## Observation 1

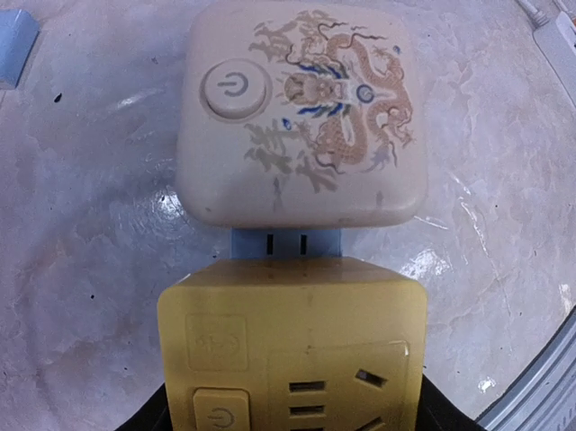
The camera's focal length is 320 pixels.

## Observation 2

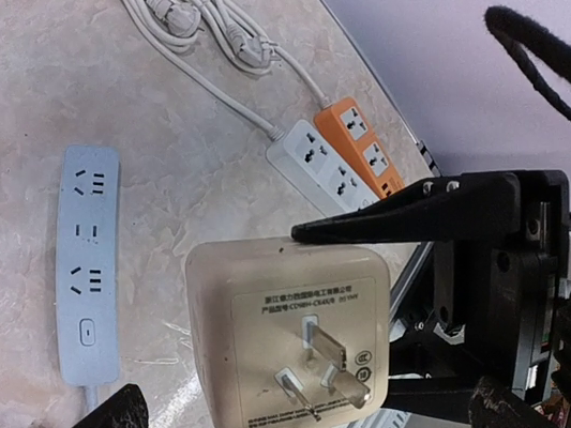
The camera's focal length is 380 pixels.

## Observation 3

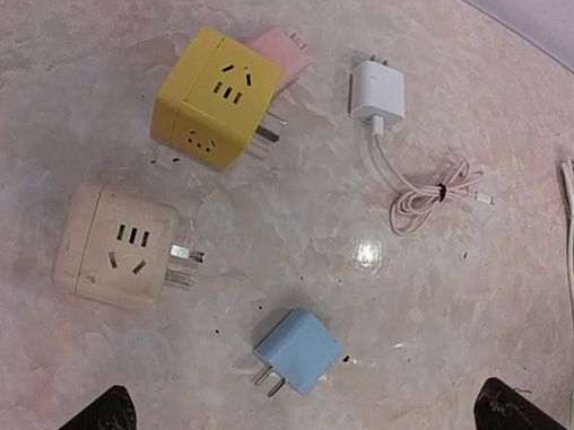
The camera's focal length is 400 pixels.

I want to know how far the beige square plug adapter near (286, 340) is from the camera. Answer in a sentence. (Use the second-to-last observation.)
The beige square plug adapter near (286, 340) lies at roughly 98 millimetres from the camera.
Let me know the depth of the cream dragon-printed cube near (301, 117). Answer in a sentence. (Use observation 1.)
The distance between the camera and the cream dragon-printed cube near (301, 117) comes out to 65 millimetres.
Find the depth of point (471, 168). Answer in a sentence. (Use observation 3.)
From where the picture was taken, point (471, 168) is about 362 millimetres away.
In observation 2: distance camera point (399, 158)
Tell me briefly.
Point (399, 158) sits 515 millimetres from the camera.
